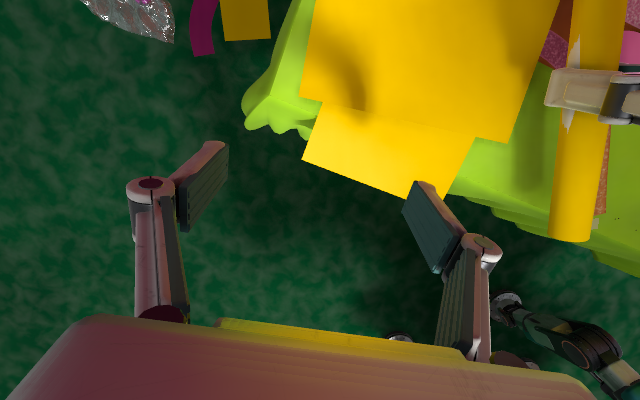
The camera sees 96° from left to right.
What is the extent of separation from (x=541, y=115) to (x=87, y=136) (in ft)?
2.776

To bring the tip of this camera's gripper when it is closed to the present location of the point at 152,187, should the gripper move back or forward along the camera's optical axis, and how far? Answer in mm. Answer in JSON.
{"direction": "back", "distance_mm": 61}

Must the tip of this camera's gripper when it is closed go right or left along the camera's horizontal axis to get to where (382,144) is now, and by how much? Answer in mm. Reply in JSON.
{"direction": "right", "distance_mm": 58}

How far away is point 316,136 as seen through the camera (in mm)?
262

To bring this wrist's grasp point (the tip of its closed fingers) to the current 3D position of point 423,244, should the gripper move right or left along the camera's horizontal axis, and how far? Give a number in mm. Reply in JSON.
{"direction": "right", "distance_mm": 55}

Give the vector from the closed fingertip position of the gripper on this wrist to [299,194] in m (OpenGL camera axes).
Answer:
(-0.052, 0.006, -0.551)

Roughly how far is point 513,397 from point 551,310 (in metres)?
1.071

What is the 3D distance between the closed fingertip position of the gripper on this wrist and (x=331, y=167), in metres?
0.103

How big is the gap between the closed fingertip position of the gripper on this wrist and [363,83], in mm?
129

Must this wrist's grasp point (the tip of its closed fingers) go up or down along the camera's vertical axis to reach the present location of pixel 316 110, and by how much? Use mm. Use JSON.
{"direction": "up", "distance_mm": 72}

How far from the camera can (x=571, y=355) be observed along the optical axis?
1.847ft

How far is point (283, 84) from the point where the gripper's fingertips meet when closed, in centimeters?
12.5

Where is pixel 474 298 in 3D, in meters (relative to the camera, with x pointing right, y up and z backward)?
(0.052, -0.033, -0.097)

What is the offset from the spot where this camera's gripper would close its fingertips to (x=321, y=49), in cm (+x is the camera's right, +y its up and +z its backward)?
(0.1, 11.9, -7.1)

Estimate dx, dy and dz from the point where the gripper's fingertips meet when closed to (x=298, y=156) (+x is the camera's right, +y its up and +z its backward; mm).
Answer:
(-53, 98, -527)

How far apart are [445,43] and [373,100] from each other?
76 mm

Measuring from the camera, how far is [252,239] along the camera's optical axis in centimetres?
74.8

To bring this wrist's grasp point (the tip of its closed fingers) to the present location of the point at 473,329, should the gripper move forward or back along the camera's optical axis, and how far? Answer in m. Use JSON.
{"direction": "back", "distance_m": 0.087}

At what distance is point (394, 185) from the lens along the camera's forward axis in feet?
0.915

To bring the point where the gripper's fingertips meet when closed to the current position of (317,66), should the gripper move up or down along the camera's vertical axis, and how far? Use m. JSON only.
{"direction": "up", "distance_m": 0.106}
